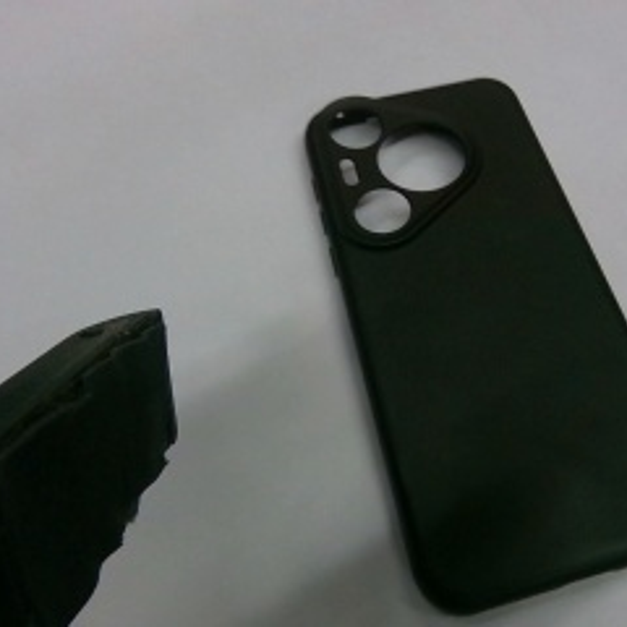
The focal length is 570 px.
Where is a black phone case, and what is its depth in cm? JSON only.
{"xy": [549, 487], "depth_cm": 14.2}
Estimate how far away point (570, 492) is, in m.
0.141
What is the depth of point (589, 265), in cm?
17.0
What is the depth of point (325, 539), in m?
0.148
